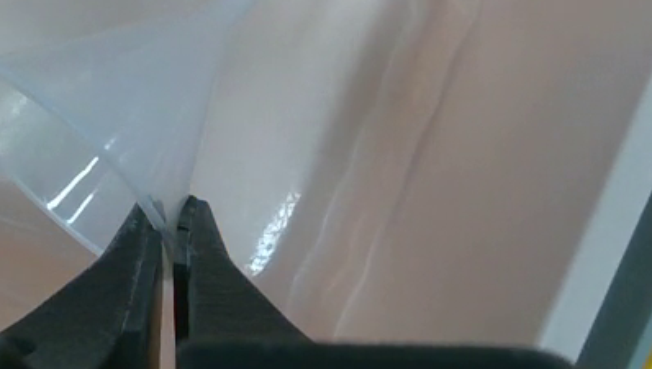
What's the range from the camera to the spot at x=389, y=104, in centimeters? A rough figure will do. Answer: 30 cm
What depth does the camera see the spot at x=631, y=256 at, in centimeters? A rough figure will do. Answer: 20 cm
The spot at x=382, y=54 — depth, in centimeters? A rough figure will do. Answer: 30 cm
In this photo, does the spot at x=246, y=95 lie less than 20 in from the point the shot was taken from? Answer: yes
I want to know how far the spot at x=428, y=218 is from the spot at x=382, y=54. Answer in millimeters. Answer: 88 mm
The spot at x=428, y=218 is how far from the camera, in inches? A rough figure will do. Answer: 10 in
